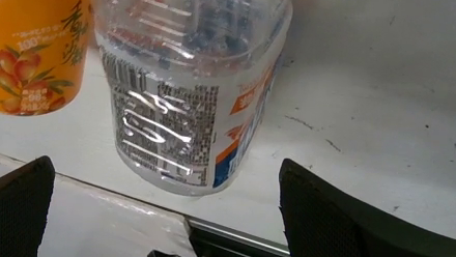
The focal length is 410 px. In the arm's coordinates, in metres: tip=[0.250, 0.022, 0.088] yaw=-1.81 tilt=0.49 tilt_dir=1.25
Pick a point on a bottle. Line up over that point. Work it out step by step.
Bottle: pixel (22, 24)
Where the gripper would land: (184, 138)
Gap right in the image ~ -0.080 m
Gap up in the image ~ 0.022 m
Image right, in the arm's axes = (cos(yaw), sin(yaw)) = (cos(-1.81), sin(-1.81)) = (-0.237, -0.972)
Image up, in the arm's axes = (-sin(yaw), cos(yaw)) = (0.972, -0.237)
Move = gap right * image right + gap up * image up = -0.080 * (-0.237, -0.972) + 0.022 * (0.972, -0.237) = (0.040, 0.073) m
New position = tip + move = (0.250, 0.022) + (0.040, 0.073) = (0.290, 0.095) m
Distance to move = sqrt(0.040**2 + 0.073**2) = 0.083 m
Lined up already (within 0.02 m)? 0.083 >= 0.02, so no
